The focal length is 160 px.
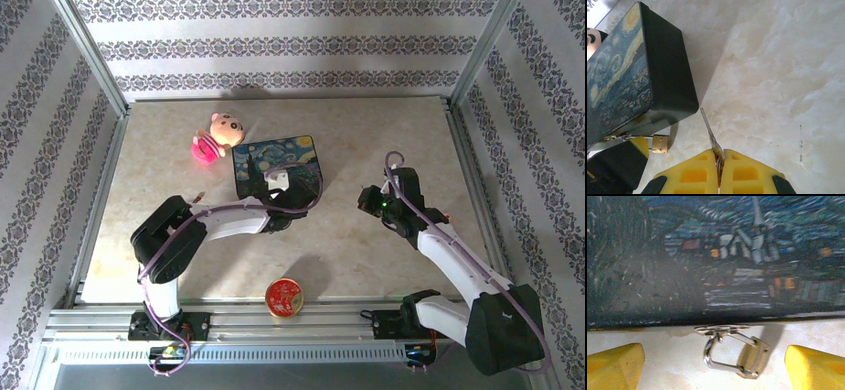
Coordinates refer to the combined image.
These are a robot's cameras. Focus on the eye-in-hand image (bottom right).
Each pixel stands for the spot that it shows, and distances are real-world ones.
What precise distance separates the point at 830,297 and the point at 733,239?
0.148 feet

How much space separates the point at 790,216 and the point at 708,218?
0.120 ft

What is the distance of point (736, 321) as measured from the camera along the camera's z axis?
0.058 m

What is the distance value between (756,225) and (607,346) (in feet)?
0.467

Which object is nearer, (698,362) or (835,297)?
(835,297)

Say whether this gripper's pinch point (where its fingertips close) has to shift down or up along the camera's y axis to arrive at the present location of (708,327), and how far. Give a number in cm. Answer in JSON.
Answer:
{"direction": "up", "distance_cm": 2.2}

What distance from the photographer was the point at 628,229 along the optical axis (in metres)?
0.063

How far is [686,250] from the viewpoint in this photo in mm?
62

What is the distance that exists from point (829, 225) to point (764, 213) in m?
0.030

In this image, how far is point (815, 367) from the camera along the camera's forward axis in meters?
0.068

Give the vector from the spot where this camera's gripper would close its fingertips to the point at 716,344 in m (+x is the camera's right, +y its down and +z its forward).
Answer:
(0.002, 0.009, 0.043)

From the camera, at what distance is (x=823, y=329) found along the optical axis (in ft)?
0.483

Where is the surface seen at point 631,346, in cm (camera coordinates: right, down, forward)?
(-4.4, 2.8, 8.4)

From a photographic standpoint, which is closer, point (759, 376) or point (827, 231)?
point (827, 231)

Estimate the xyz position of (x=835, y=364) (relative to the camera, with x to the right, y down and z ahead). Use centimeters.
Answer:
(5.4, 3.1, 7.0)

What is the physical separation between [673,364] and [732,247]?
0.358 feet

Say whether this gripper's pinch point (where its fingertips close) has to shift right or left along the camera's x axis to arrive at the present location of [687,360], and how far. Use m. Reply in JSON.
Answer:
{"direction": "left", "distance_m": 0.022}

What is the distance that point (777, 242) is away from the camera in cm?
6.6

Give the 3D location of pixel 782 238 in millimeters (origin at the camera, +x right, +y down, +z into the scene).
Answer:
(29, -24, 67)

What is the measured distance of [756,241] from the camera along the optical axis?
0.216ft

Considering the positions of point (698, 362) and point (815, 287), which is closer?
point (815, 287)

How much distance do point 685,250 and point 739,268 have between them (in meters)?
0.022

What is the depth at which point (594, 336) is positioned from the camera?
0.429 feet

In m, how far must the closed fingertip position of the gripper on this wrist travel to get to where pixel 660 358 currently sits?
0.061

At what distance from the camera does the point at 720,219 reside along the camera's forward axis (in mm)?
67
